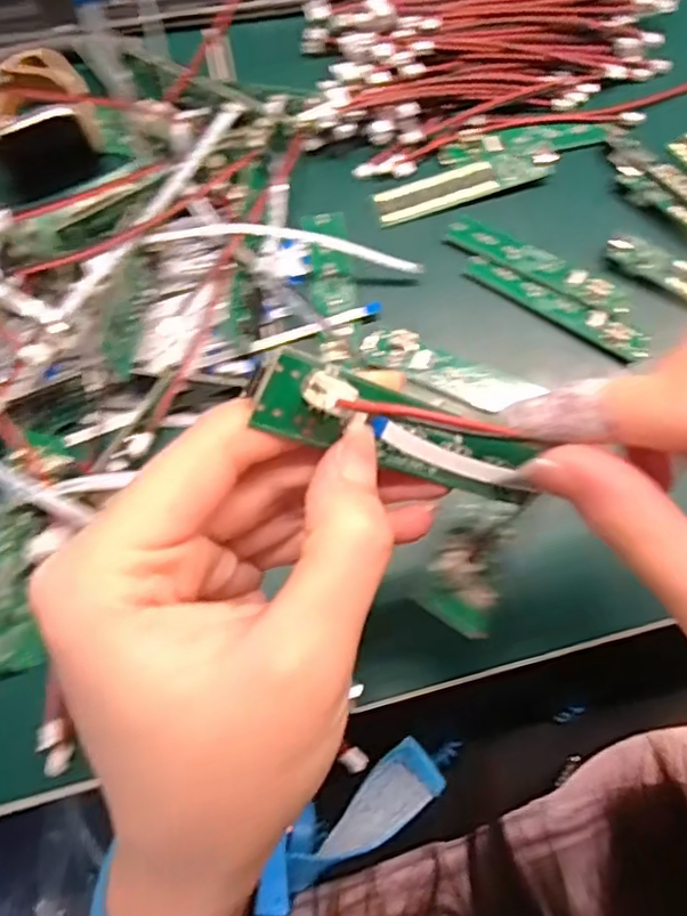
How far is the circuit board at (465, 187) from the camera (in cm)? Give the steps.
Edge pixels: (376, 213), (557, 155)
True size ≈ 8.9 cm
Size in the image = √((557 − 376)² + (213 − 155)²) = 190 px
Focal length ≈ 670 px
Depth = focal length × true size / size in the image = 670 × 8.9 / 190 = 31.4 cm
